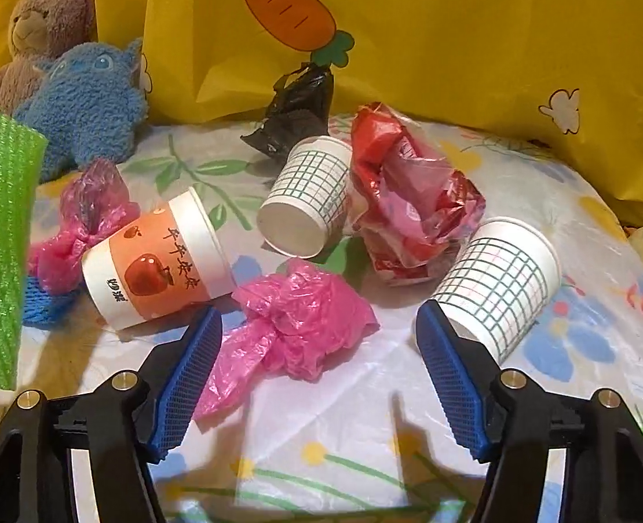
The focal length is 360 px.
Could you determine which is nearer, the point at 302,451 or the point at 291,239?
the point at 302,451

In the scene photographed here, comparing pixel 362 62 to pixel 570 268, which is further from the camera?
pixel 362 62

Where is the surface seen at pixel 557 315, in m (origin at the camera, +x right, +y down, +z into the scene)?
(0.166, 0.043, 0.212)

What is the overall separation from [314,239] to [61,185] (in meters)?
0.318

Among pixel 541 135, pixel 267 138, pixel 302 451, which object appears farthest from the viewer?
pixel 541 135

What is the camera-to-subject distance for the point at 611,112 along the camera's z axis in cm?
32.1

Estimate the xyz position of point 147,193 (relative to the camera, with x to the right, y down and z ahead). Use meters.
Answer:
(-0.173, -0.064, 0.320)

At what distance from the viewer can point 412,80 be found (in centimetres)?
37.7

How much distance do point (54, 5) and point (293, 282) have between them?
22.60 inches

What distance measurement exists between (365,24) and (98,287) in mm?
397

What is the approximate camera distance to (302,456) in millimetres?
150

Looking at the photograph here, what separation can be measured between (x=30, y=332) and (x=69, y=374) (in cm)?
5.6

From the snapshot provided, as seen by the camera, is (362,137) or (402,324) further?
(402,324)

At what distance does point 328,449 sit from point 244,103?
394 millimetres

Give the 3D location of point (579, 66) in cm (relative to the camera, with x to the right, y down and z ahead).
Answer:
(28.9, -20.4, 27.4)

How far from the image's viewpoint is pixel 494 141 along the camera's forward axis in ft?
1.260

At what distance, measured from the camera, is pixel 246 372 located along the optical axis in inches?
6.40

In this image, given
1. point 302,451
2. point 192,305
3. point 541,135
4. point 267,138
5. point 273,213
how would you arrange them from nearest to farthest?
point 302,451
point 192,305
point 273,213
point 267,138
point 541,135

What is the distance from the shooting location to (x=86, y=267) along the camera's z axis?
0.557 feet

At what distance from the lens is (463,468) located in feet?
0.471

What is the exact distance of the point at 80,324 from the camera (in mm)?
199

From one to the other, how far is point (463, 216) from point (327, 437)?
0.455 feet

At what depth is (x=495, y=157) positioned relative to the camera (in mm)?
352
